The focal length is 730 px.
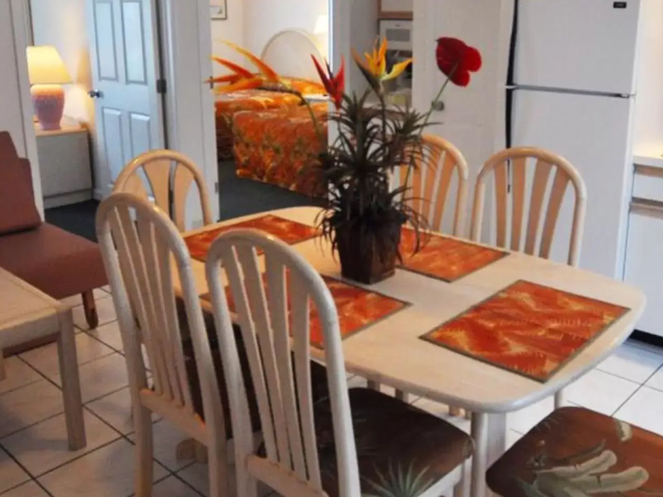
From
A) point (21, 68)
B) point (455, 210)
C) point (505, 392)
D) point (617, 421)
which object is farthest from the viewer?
point (21, 68)

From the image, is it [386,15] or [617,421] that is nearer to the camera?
[617,421]

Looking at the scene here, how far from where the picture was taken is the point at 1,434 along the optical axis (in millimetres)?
2672

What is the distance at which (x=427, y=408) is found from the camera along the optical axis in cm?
276

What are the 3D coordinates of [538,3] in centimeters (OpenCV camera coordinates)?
(89, -105, 296)

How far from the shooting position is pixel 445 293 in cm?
191

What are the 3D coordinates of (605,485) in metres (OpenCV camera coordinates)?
(0.59, 0.51, 1.56)

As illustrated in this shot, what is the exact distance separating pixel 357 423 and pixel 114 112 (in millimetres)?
3790

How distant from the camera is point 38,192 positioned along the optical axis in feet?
13.2

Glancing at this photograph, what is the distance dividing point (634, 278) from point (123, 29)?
3.43 m

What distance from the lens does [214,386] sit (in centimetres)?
179

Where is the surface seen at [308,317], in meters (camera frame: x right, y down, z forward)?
(-0.04, 0.14, 1.49)

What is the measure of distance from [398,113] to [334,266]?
52 centimetres

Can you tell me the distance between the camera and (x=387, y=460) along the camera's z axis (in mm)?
1674

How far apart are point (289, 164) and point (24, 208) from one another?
248 centimetres

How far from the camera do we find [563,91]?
3.00m

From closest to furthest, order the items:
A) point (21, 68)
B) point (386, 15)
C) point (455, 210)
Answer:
point (455, 210) → point (21, 68) → point (386, 15)

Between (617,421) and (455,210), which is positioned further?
(455,210)

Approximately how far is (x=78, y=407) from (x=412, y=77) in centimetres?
280

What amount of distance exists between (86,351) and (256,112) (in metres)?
3.38

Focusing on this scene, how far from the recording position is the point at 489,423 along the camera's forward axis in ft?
5.58

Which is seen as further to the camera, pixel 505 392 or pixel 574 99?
pixel 574 99

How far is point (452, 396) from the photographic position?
1.45m
